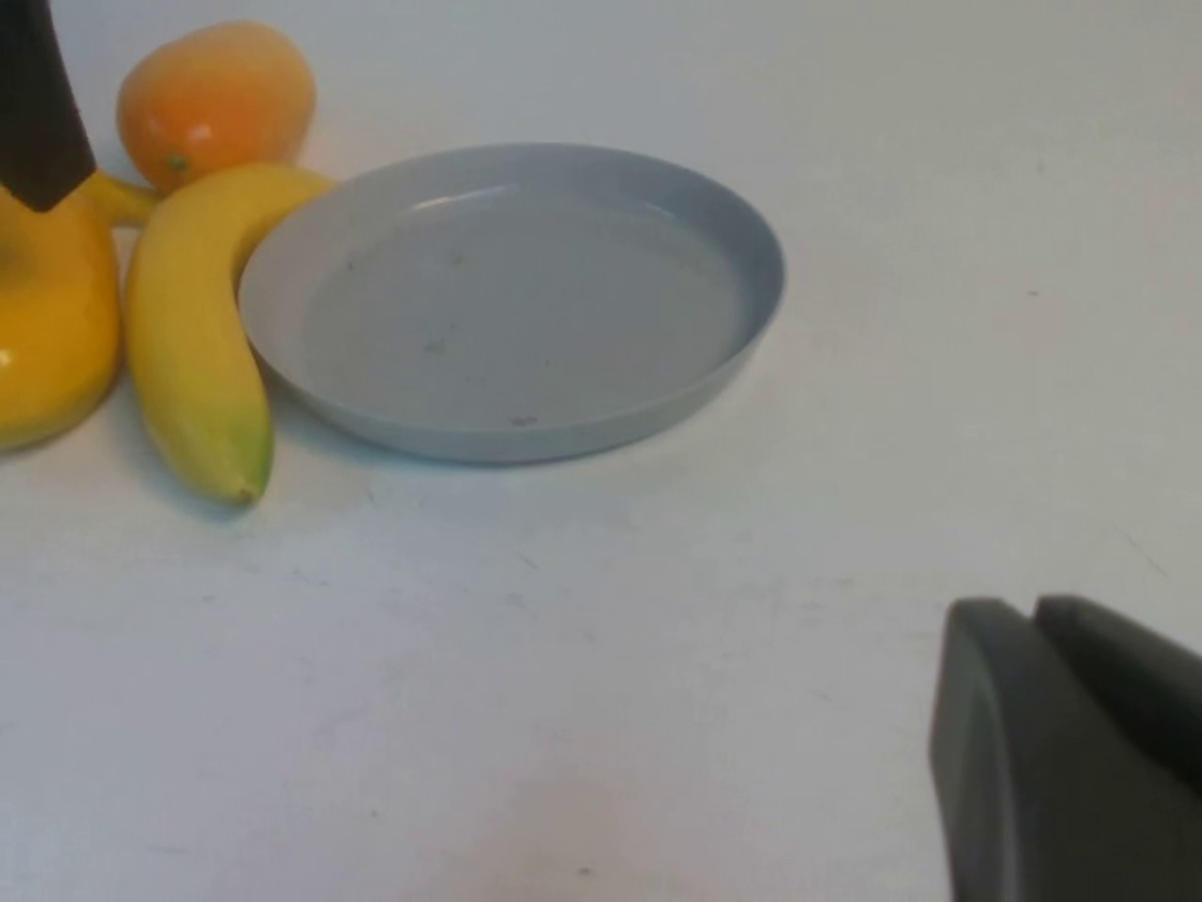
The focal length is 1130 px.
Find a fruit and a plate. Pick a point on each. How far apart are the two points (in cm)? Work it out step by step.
Fruit: at (222, 98), depth ≈ 40.5 cm
Plate: at (511, 301), depth ≈ 37.3 cm
Offset across the image ≈ 13.0 cm
Depth offset = 40.5 − 37.3 = 3.2 cm
Total distance = √(offset across the image² + depth offset²) = √(13.0² + 3.2²) = 13.4 cm
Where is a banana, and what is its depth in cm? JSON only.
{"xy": [201, 395], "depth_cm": 30.3}
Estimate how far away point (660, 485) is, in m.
0.31
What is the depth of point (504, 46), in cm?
54.5
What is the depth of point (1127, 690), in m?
0.10
